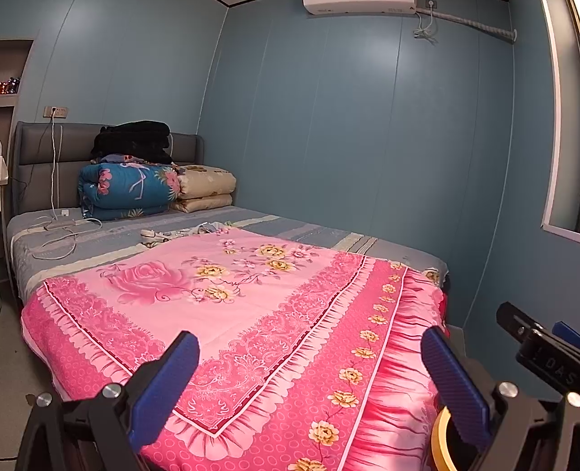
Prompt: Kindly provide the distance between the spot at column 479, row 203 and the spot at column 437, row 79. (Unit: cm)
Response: 91 cm.

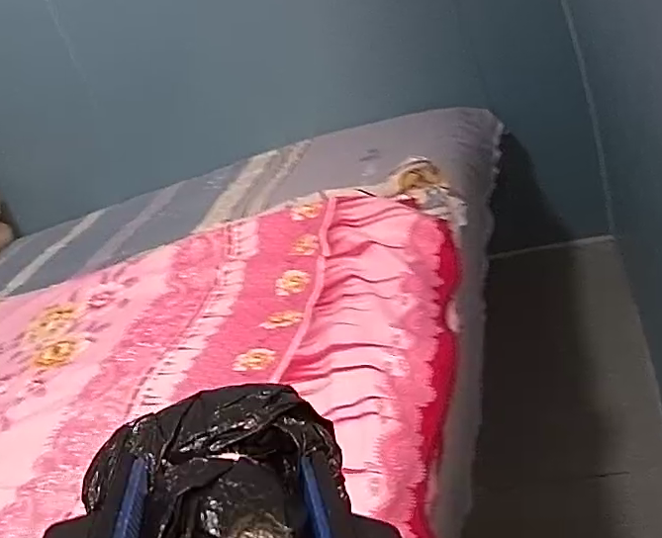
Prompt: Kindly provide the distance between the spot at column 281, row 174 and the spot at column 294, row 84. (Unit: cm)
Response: 35 cm.

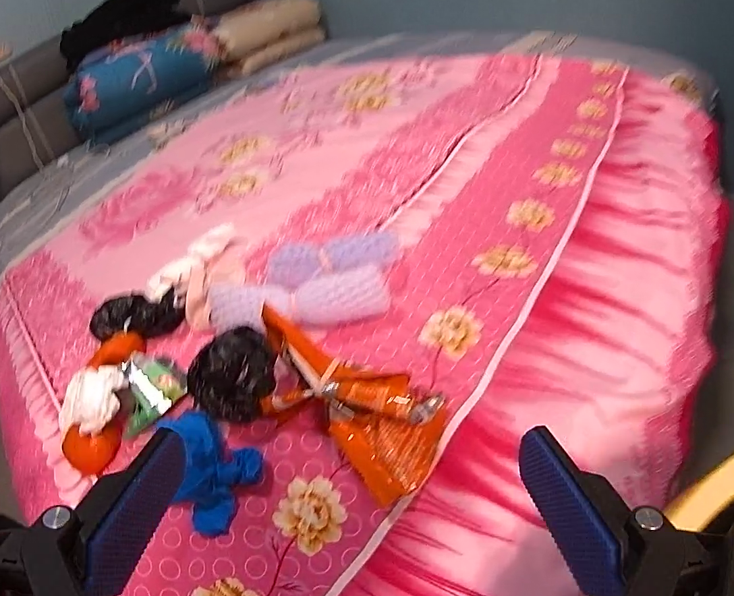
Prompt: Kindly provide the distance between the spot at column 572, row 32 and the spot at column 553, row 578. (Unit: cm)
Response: 166 cm.

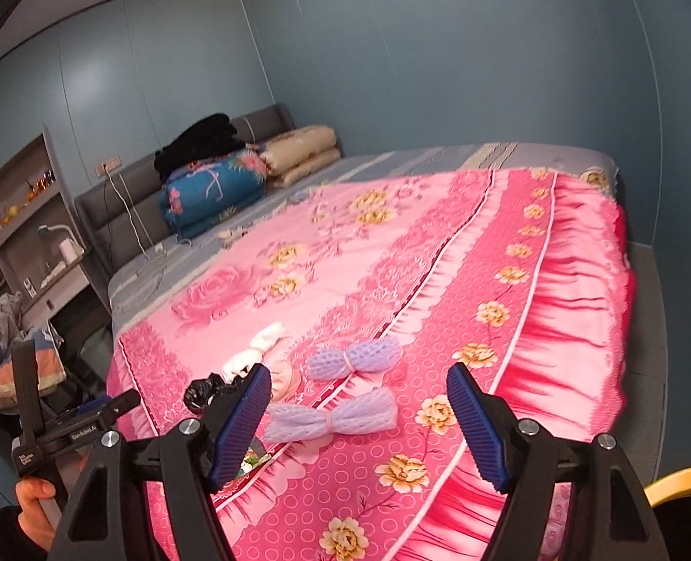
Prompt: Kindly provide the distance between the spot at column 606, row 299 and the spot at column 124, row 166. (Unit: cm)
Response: 247 cm.

